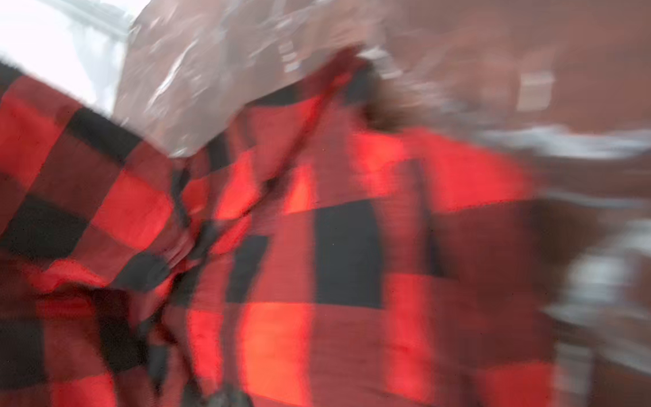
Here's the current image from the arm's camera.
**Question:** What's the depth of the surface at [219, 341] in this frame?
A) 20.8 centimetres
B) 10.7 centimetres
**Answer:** A) 20.8 centimetres

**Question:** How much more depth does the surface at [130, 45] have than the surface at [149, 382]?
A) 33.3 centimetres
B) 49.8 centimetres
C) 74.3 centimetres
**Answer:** A) 33.3 centimetres

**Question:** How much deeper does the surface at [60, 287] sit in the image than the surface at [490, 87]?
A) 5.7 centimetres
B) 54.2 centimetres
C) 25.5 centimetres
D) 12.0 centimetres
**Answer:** A) 5.7 centimetres

